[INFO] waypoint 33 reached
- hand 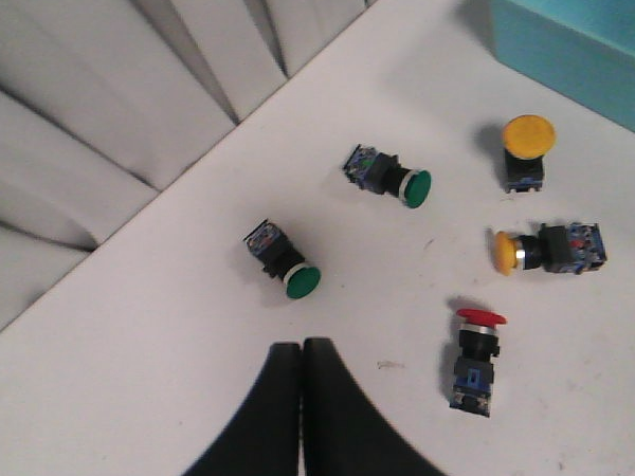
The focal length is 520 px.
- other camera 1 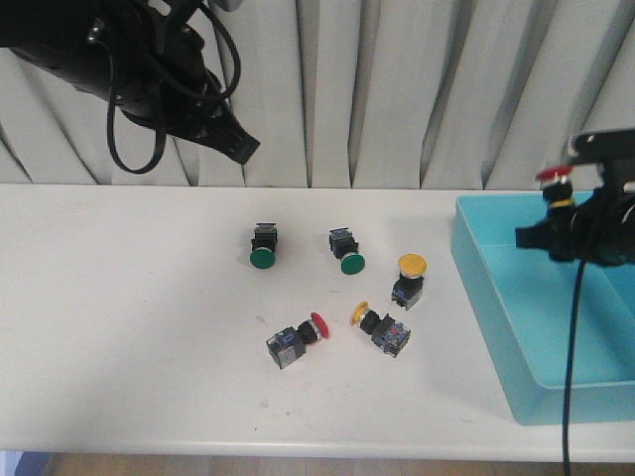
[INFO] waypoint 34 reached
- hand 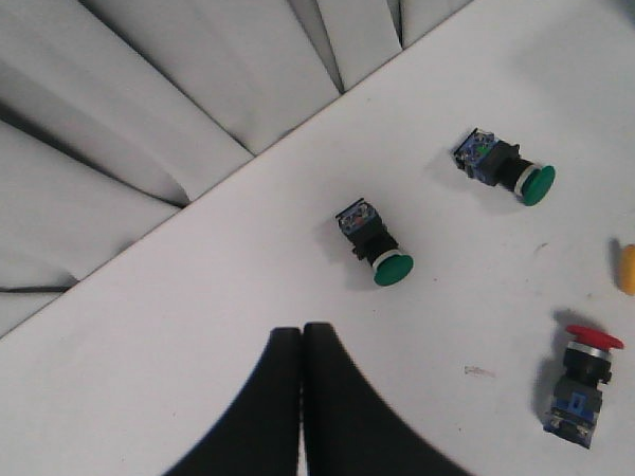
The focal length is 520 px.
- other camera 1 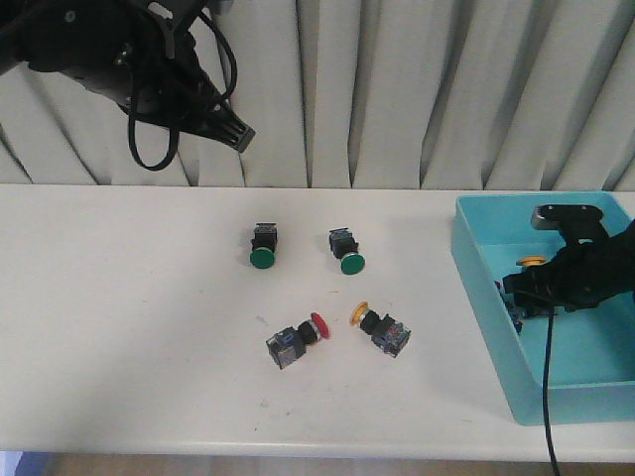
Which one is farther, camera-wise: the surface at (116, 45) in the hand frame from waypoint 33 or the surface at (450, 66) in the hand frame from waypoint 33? The surface at (450, 66) in the hand frame from waypoint 33
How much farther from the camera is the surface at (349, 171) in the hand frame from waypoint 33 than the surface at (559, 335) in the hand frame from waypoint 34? 9.0 cm
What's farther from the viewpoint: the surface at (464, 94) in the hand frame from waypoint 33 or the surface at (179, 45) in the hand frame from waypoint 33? The surface at (464, 94) in the hand frame from waypoint 33
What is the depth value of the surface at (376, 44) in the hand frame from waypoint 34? 51.0 cm
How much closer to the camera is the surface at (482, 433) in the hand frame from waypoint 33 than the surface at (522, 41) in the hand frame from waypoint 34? 8.7 cm
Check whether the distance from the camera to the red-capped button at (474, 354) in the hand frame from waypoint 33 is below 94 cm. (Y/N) Y
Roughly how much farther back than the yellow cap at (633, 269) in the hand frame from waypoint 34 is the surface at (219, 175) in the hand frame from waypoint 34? 17.2 cm
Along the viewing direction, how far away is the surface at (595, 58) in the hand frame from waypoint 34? 48.3 cm
